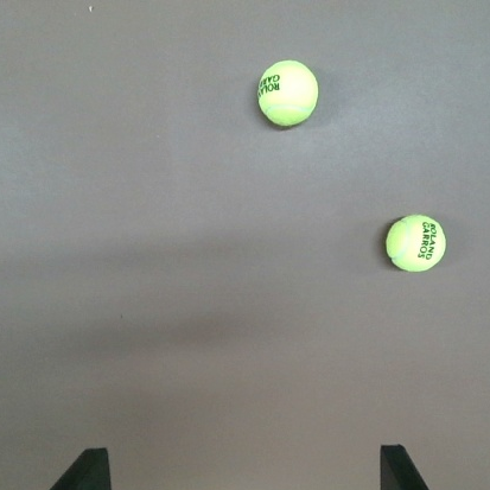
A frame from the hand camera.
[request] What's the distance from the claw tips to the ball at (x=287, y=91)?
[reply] 0.423 m
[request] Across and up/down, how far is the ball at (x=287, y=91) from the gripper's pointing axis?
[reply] 0.027 m to the right, 0.229 m up
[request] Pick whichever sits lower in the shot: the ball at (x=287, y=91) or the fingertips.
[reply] the fingertips
